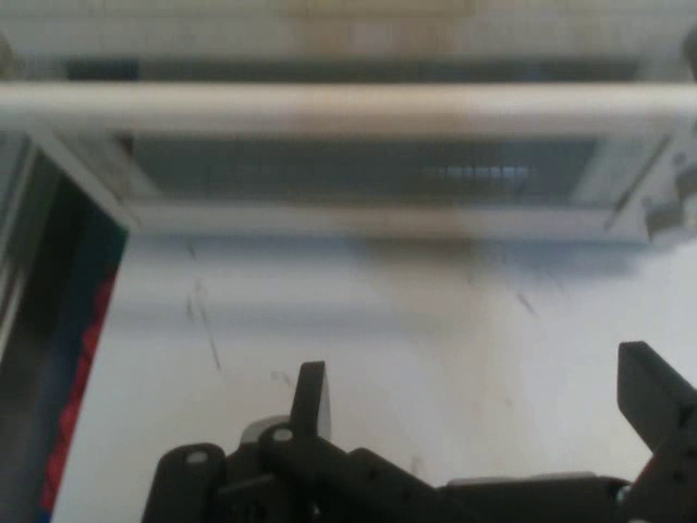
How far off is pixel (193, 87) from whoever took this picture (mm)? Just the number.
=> 314
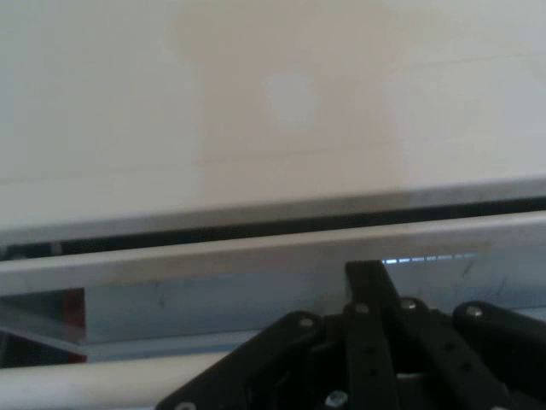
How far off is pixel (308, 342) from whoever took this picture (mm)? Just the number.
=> 125
